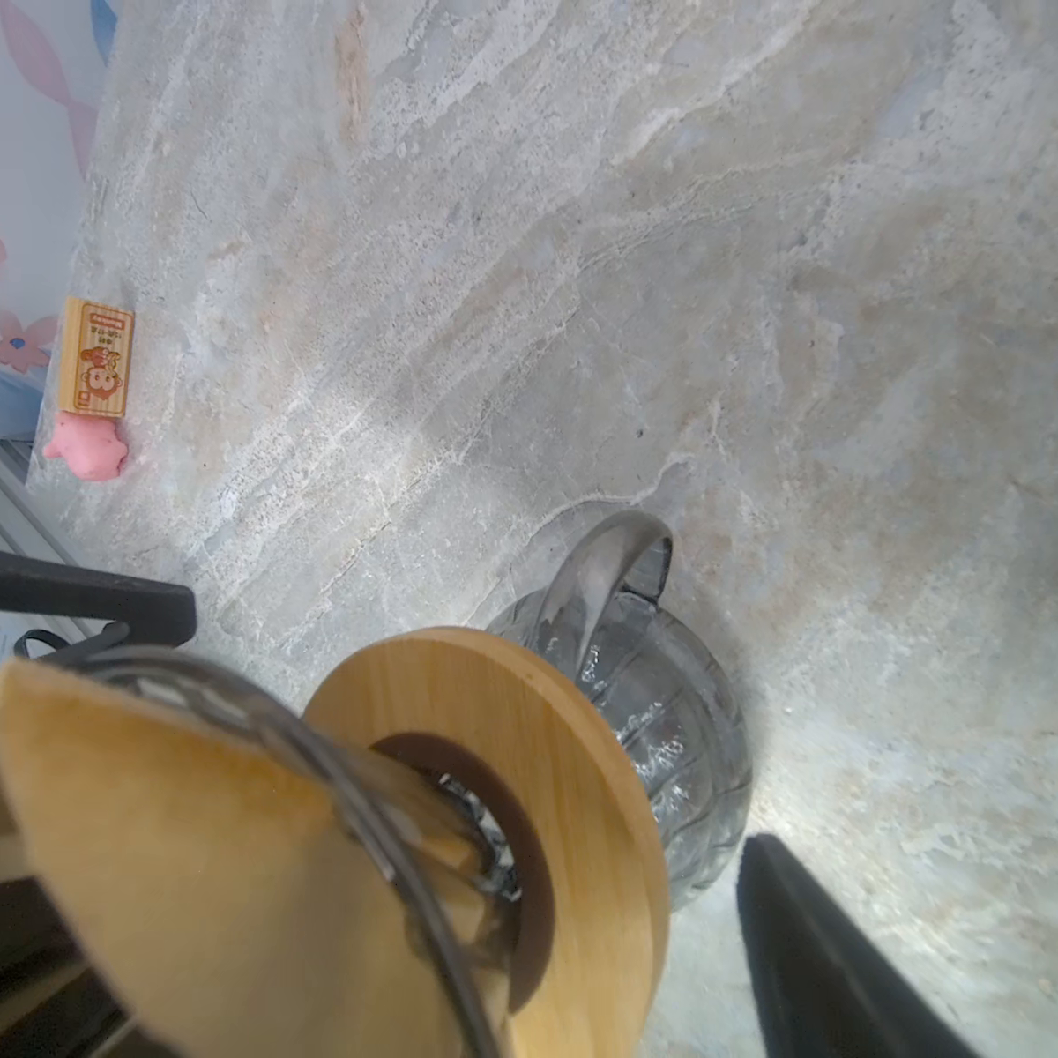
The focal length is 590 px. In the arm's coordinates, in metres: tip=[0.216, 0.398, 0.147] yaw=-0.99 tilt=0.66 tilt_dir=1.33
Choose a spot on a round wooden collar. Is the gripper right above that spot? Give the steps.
Round wooden collar: pixel (449, 699)
Where the gripper would land: (589, 808)
Error right in the picture ≈ -0.033 m
Error up in the picture ≈ 0.016 m
Picture right, in the arm's axes = (cos(yaw), sin(yaw)) = (cos(-0.99), sin(-0.99)) = (0.549, -0.836)
Picture up, in the arm's axes = (-sin(yaw), cos(yaw)) = (0.836, 0.549)
Move = error right * picture right + error up * picture up = -0.033 * (0.549, -0.836) + 0.016 * (0.836, 0.549) = (-0.005, 0.036) m
Target = tip + move = (0.216, 0.398) + (-0.005, 0.036) = (0.211, 0.434) m
Distance to move = sqrt((-0.005)^2 + 0.036^2) = 0.036 m
Lined up (within 0.02 m)? 0.036 >= 0.02, so no
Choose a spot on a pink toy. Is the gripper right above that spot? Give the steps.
Pink toy: pixel (85, 443)
Where the gripper would land: (589, 808)
Error right in the picture ≈ -0.356 m
Error up in the picture ≈ 0.097 m
Picture right, in the arm's axes = (cos(yaw), sin(yaw)) = (cos(-0.99), sin(-0.99)) = (0.549, -0.836)
Picture up, in the arm's axes = (-sin(yaw), cos(yaw)) = (0.836, 0.549)
Move = error right * picture right + error up * picture up = -0.356 * (0.549, -0.836) + 0.097 * (0.836, 0.549) = (-0.114, 0.351) m
Target = tip + move = (0.216, 0.398) + (-0.114, 0.351) = (0.102, 0.749) m
Distance to move = sqrt((-0.114)^2 + 0.351^2) = 0.369 m
Lined up (within 0.02 m)? 0.369 >= 0.02, so no
